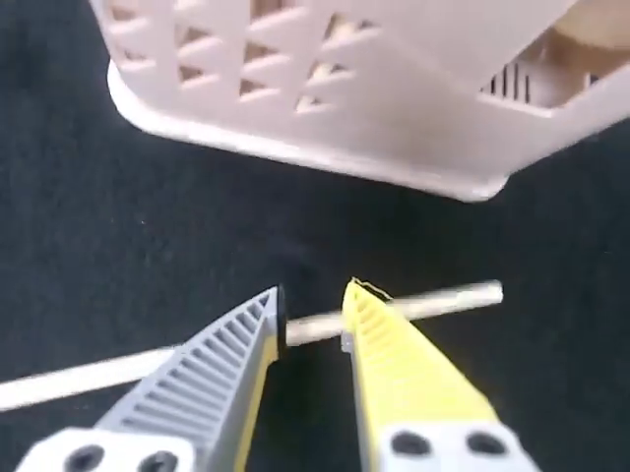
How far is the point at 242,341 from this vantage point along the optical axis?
0.355 feet

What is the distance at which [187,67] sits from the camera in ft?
0.391

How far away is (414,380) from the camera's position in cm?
9.3

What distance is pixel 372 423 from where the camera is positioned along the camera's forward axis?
81 millimetres

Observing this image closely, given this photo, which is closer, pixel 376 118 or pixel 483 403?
pixel 483 403

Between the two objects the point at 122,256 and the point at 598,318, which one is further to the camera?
the point at 598,318

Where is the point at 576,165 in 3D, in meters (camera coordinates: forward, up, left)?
(0.182, 0.027, -0.110)

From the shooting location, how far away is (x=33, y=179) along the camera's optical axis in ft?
0.442

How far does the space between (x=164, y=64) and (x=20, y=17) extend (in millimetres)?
70

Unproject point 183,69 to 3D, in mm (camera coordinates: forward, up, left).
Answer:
(120, 43, 32)

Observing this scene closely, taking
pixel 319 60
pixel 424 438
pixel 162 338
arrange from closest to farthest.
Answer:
pixel 424 438
pixel 319 60
pixel 162 338

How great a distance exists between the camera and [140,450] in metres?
0.070

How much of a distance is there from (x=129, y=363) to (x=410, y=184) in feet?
0.355

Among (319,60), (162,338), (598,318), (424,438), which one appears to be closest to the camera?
(424,438)

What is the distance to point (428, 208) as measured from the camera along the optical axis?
0.531 feet

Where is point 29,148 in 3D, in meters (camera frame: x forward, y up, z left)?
(0.136, 0.025, 0.084)

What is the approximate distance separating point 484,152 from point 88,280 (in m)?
0.124

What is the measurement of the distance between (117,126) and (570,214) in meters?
0.169

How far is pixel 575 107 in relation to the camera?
0.104 meters

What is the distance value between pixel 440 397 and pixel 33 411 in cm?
10.6

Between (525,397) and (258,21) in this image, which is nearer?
(258,21)

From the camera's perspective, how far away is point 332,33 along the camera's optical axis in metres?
0.094

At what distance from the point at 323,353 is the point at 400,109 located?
3.03 inches
